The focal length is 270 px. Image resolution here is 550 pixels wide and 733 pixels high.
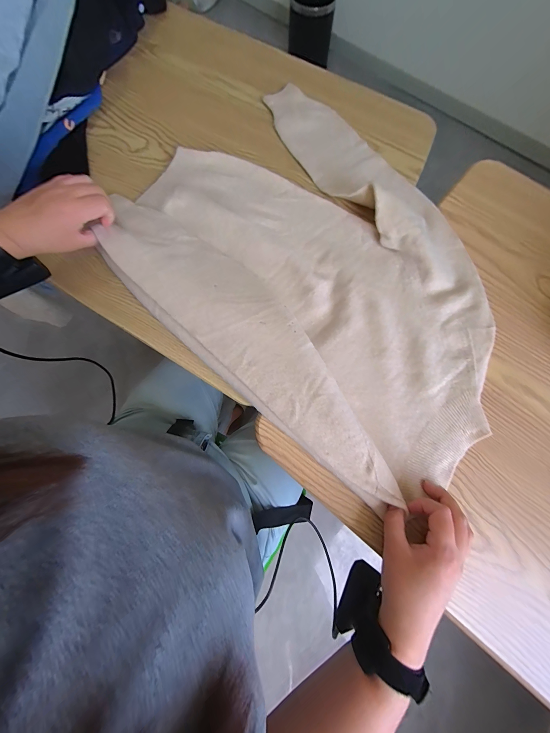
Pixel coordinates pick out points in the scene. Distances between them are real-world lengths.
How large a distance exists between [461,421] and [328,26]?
214.5cm

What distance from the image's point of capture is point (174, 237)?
382mm

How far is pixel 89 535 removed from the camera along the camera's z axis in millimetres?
172

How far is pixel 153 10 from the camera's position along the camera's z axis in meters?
0.526

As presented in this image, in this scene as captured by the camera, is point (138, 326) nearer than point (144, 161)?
Yes

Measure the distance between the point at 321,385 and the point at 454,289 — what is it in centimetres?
24.1

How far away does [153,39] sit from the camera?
1.698ft

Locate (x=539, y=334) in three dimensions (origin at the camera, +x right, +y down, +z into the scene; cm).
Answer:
(36.1, -4.4, 37.0)

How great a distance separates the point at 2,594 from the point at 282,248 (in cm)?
41.1

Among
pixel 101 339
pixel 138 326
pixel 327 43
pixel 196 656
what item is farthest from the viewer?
pixel 327 43

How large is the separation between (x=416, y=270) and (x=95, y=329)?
112.7 cm

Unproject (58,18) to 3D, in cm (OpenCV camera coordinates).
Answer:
(-31.4, -50.4, 39.2)

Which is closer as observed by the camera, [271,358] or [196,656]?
[196,656]

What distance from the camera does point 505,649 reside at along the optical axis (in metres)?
0.284

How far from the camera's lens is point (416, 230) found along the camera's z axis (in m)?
0.364

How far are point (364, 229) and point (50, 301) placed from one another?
2.201ft

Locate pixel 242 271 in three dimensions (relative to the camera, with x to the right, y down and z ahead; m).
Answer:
(-0.044, -0.131, 0.371)

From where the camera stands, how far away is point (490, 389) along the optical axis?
34.8cm

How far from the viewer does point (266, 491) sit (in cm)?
49.4

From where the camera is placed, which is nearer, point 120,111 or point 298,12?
point 120,111

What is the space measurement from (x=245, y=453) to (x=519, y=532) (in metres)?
0.404

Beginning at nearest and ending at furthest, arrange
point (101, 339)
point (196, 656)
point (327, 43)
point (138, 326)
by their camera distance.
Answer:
point (196, 656), point (138, 326), point (101, 339), point (327, 43)

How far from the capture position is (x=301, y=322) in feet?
1.222
